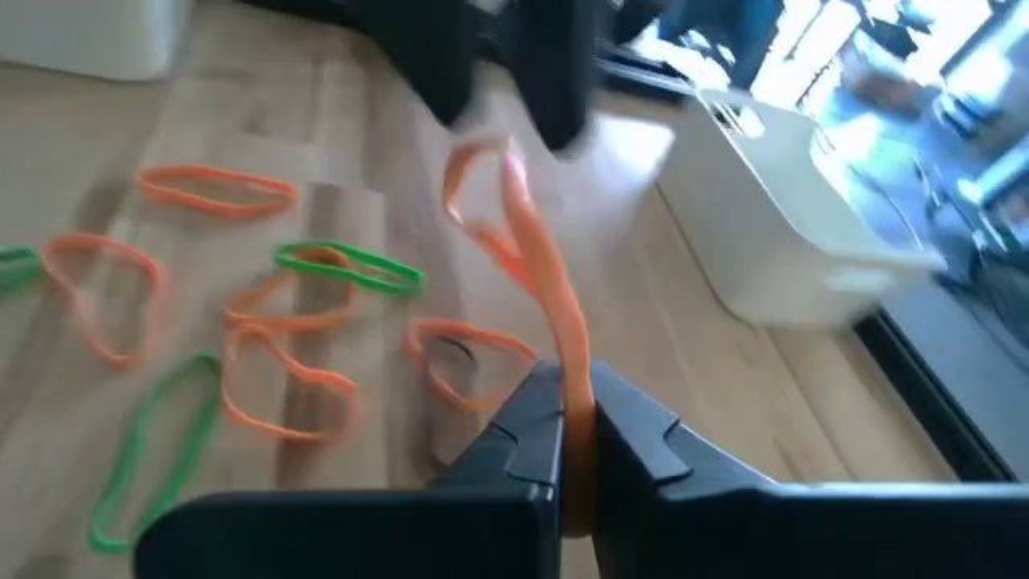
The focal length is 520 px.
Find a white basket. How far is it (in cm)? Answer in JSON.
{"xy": [801, 271], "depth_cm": 32.5}
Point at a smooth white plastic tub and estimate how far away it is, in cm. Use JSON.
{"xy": [113, 39], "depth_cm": 29.9}
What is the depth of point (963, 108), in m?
3.931
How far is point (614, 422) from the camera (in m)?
0.074
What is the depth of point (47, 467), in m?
0.182
